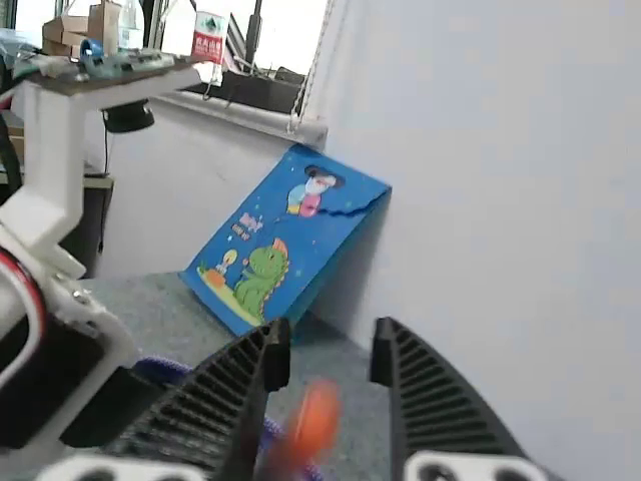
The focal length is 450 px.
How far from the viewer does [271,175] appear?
0.652 metres

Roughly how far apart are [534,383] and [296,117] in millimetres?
440

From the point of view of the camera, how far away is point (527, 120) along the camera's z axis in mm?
449

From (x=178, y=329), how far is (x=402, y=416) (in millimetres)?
497

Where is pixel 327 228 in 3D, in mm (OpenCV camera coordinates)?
(-4, -15, 561)

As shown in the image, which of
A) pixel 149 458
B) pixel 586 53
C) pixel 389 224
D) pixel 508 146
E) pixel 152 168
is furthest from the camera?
pixel 152 168

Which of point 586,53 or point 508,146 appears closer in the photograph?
point 586,53

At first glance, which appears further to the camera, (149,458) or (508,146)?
(508,146)

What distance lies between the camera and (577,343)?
0.421 metres

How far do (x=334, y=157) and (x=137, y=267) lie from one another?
635mm

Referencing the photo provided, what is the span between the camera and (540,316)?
443 millimetres

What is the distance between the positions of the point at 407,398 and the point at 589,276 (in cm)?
38.8

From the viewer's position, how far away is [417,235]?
0.534m

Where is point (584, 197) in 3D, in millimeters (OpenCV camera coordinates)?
(232, -39, 415)

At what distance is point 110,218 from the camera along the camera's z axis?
3.746 ft

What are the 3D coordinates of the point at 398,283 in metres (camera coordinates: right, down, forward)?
(0.083, 0.052, 0.554)

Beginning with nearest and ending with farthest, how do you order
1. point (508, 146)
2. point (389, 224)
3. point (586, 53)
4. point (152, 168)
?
point (586, 53) < point (508, 146) < point (389, 224) < point (152, 168)

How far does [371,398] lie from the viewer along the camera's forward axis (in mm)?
493

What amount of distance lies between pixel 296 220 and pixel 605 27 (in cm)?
38.0

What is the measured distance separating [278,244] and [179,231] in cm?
39.9

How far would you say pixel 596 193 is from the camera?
16.05 inches

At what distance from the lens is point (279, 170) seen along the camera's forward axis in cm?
64.9

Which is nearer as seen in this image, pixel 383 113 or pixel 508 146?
pixel 508 146
